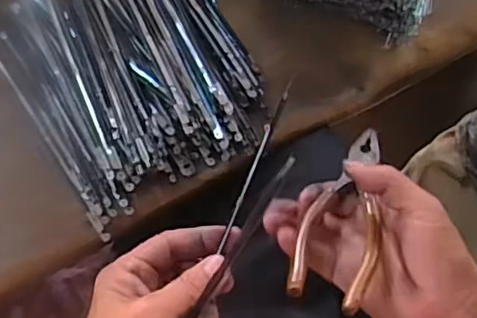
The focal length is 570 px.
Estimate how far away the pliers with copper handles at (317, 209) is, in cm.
37.9
